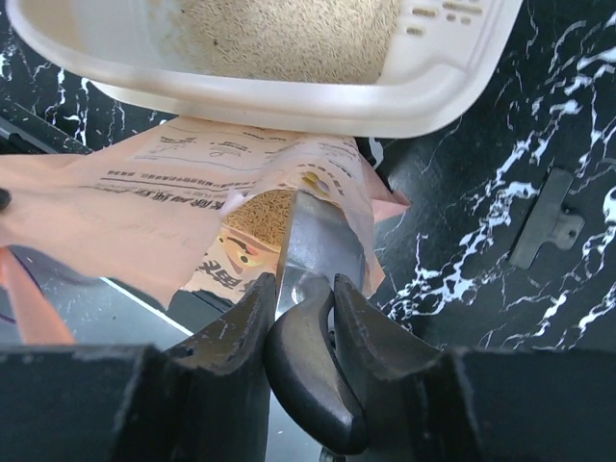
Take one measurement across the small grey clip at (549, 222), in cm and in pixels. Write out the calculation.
Physical size ≈ 4.6 cm
Endpoints: (530, 213), (577, 236)
Size in the image = √((577 − 530)² + (236 − 213)²) = 52 px
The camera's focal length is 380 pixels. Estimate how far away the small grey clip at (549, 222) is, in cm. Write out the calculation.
Depth = focal length × physical size ÷ size in the image = 380 × 4.6 ÷ 52 = 33.6 cm
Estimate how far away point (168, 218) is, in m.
0.19
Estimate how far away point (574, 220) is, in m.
0.34
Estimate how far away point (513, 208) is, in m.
0.36
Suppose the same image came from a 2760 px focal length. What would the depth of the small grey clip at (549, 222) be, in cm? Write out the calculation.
Depth = focal length × physical size ÷ size in the image = 2760 × 4.6 ÷ 52 = 244.2 cm
